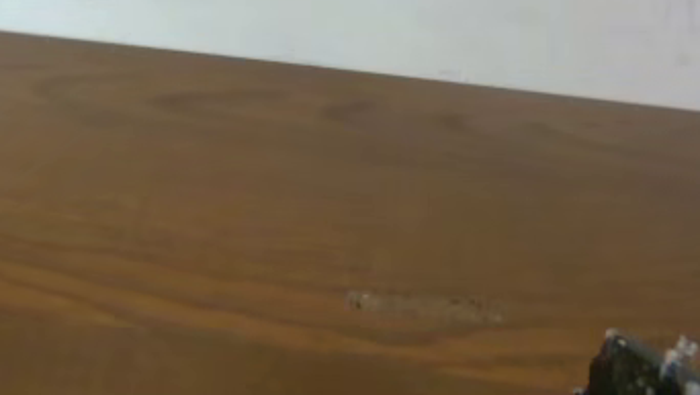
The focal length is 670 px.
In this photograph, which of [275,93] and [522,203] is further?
[275,93]

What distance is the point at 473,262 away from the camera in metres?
0.409

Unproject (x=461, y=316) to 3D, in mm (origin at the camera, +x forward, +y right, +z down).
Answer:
(368, 57, 62)

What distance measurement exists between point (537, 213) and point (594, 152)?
0.115 m

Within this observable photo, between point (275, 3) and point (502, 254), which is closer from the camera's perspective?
point (502, 254)

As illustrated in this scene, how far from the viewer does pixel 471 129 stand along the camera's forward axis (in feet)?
1.814

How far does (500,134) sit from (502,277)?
0.597 ft

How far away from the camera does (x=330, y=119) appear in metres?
0.532

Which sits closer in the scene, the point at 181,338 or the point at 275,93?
the point at 181,338

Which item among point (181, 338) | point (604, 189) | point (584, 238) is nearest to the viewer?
point (181, 338)

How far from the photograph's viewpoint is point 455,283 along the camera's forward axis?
0.389 m

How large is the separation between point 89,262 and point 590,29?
0.468 metres

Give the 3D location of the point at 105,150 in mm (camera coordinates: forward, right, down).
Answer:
(445, -171, -33)

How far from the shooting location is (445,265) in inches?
15.83

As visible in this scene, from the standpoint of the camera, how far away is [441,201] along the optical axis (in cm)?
45.9

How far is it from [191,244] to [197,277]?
2.9 cm

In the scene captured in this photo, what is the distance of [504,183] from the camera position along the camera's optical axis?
1.614ft

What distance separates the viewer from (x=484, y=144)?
0.535 m

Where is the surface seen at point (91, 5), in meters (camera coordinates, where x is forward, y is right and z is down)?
(0.578, -0.238, -0.178)

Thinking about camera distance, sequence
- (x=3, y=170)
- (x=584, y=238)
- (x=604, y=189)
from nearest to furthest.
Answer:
(x=3, y=170)
(x=584, y=238)
(x=604, y=189)

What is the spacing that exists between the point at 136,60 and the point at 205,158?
176 millimetres

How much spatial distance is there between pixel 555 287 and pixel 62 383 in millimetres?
271

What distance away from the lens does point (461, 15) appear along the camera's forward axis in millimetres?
596
